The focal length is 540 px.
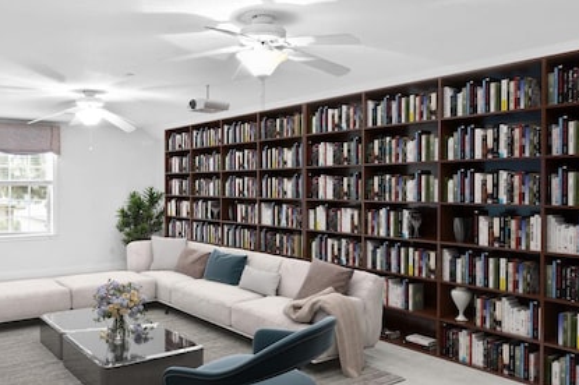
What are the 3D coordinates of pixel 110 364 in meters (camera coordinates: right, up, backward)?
(-1.18, -1.14, -3.47)

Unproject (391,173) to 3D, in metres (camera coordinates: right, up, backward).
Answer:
(0.96, 0.18, -5.25)

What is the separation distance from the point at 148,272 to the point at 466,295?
11.8ft

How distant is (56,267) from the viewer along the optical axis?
26.9 ft

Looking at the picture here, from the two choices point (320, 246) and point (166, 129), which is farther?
point (166, 129)

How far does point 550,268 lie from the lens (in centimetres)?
394

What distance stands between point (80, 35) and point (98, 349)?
229cm

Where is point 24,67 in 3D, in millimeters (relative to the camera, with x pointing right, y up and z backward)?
(-2435, 1148, -4764)

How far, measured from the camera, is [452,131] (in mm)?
4678

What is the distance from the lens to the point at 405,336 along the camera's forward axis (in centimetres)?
497

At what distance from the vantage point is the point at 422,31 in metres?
3.84

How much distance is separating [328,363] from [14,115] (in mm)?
5855

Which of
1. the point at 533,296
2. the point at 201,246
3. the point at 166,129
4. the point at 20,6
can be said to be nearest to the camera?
the point at 20,6

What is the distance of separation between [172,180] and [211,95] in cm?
205

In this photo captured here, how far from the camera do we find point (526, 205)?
4062 millimetres

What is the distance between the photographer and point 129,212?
27.8 ft

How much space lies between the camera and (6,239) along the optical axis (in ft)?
25.3

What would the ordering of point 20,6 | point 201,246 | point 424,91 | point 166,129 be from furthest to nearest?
1. point 166,129
2. point 201,246
3. point 424,91
4. point 20,6

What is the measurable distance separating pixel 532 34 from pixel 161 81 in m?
3.45

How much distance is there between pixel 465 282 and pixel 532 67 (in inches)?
67.4

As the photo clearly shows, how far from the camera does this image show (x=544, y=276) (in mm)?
3929

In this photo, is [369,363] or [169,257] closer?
[369,363]

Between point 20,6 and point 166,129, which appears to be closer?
point 20,6
